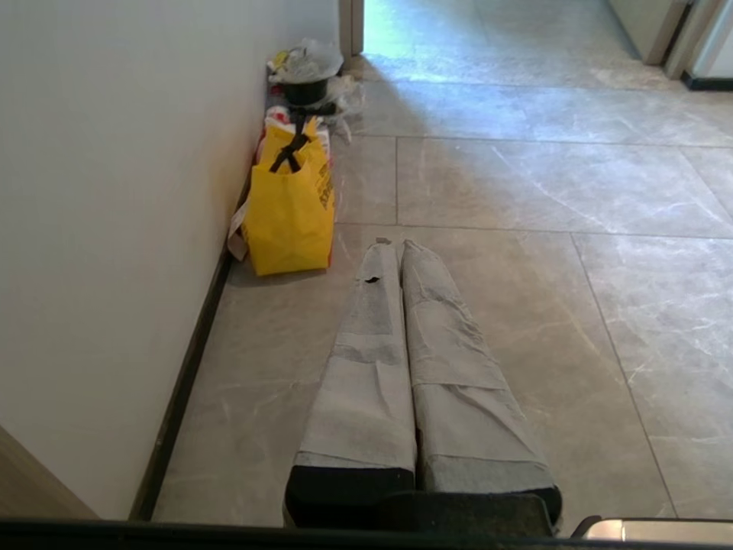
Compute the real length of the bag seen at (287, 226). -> 31 centimetres
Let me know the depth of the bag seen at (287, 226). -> 96 centimetres
